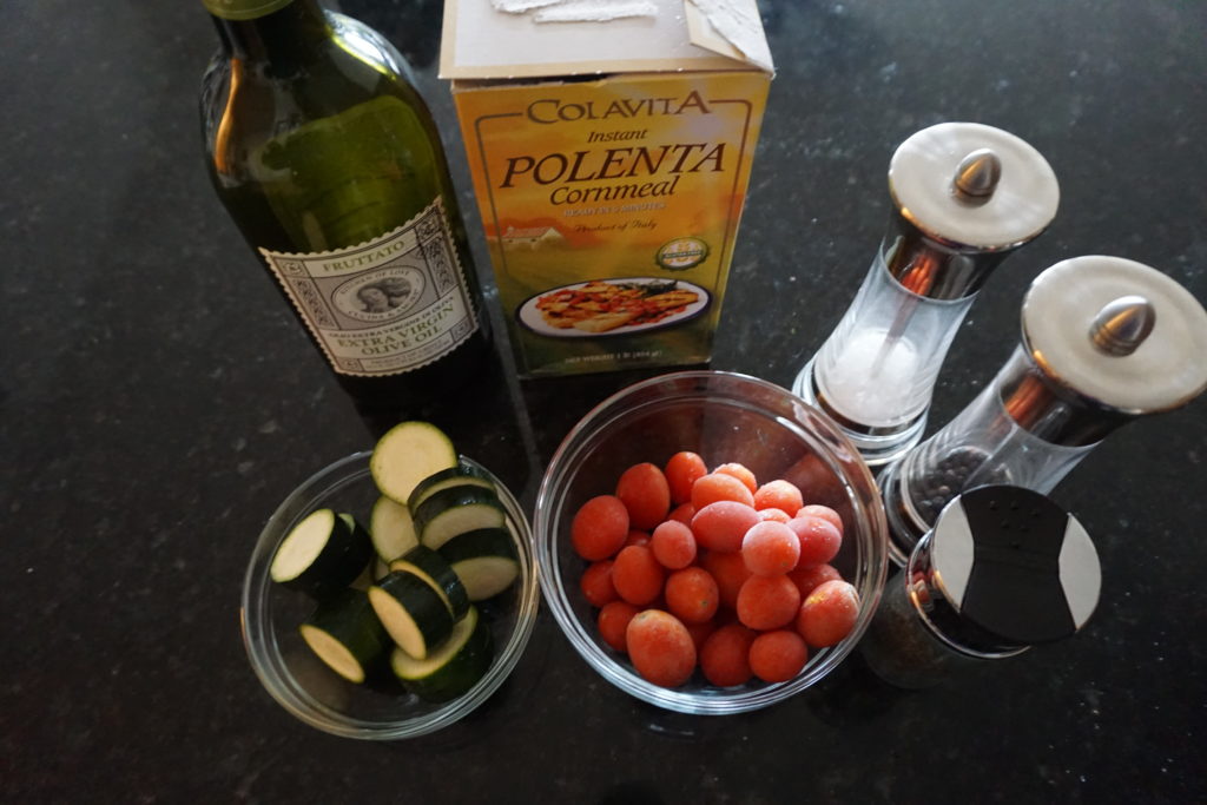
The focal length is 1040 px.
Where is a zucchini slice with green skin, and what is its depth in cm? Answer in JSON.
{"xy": [449, 661], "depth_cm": 39.6}
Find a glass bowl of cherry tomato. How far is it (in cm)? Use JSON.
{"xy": [708, 542], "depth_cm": 42.2}
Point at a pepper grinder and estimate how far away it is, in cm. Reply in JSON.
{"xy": [925, 278], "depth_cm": 40.4}
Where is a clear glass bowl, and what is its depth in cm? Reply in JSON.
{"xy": [717, 440], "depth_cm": 49.8}
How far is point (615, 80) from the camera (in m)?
0.35
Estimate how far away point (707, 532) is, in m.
0.42
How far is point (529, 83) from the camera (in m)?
0.35
